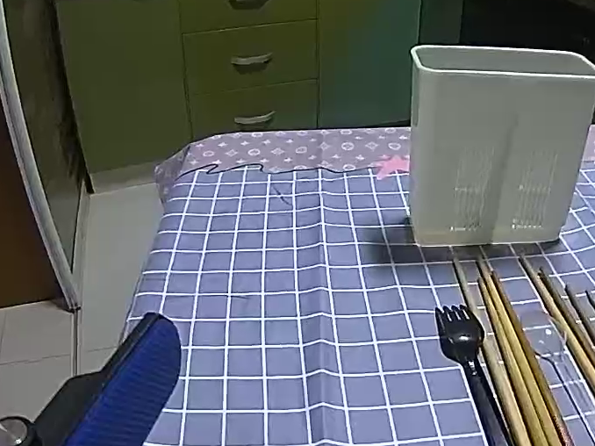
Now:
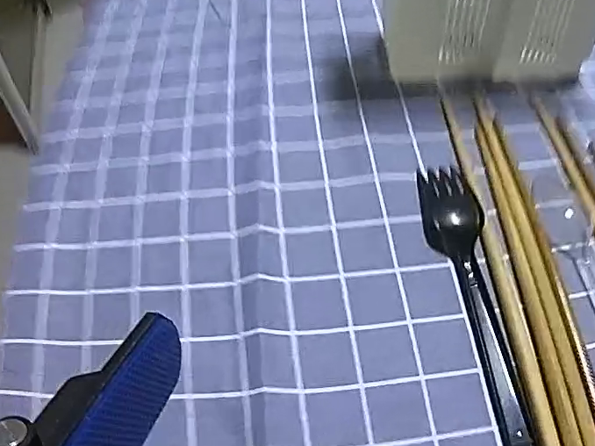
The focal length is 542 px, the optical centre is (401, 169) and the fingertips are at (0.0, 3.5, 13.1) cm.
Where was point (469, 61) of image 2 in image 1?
[473, 231]
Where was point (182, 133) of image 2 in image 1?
[257, 278]
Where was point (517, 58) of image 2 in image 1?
[509, 227]
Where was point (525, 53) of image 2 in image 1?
[515, 223]
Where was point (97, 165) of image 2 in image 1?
[189, 295]
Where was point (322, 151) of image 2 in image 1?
[366, 295]
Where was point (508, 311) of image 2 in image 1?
[503, 396]
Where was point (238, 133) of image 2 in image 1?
[302, 281]
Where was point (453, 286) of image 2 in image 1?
[462, 380]
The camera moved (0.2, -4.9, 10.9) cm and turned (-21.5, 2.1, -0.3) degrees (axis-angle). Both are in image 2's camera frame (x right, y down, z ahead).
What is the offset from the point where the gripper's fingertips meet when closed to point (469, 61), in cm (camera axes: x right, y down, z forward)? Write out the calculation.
Same point in image 1: (473, 231)
Lens distortion: too large to triangulate
Depth ≈ 33.1 cm
Right of the camera = (x − centre x) × depth / focal length = (469 − 401) × 33.1 / 542 = 4.2 cm
Down from the camera = (y − centre y) × depth / focal length = (61 − 169) × 33.1 / 542 = -6.6 cm
Offset = (right, down, depth) − fingertips = (4.2, -6.6, 33.1) − (0.0, 3.5, 13.1) = (4.2, -10.1, 20.0) cm
Between the fingers? no
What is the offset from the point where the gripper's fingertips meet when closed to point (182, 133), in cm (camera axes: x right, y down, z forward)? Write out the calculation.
Same point in image 1: (257, 278)
Lens distortion: too large to triangulate
Depth ≈ 30.1 cm
Right of the camera ≈ -12.9 cm
Down from the camera ≈ -2.2 cm
Offset = (right, down, depth) − fingertips = (-12.9, -2.2, 30.1) − (0.0, 3.5, 13.1) = (-12.9, -5.7, 17.0) cm
Between the fingers? no
